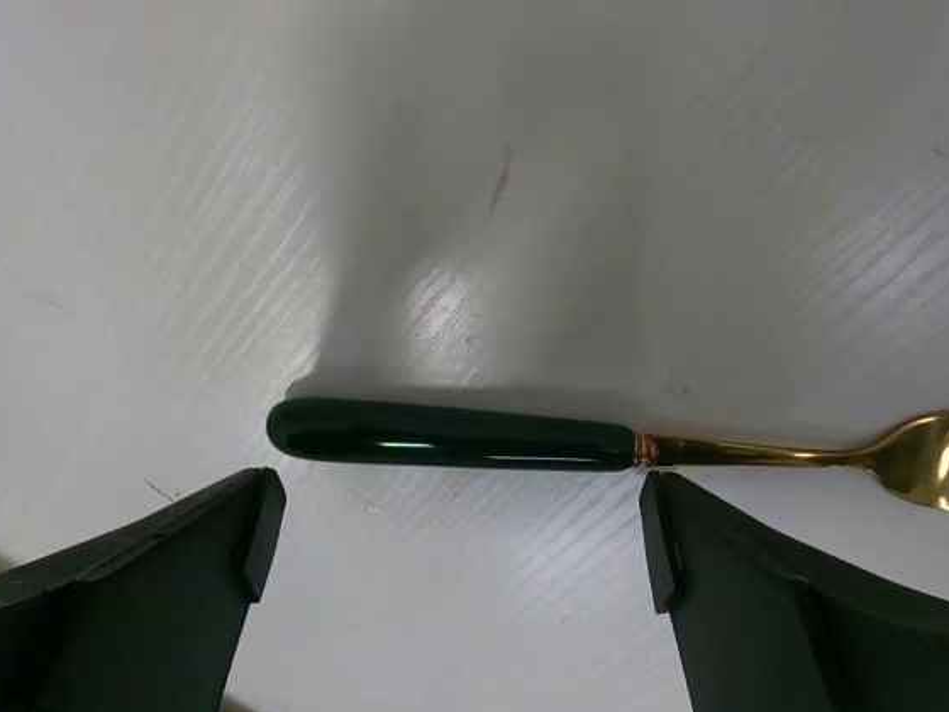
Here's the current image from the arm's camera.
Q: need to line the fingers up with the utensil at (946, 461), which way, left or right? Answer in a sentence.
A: To center on the utensil at (946, 461), the arm must translate right.
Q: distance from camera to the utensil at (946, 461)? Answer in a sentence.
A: In camera coordinates, the utensil at (946, 461) has a depth of 5.6 in.
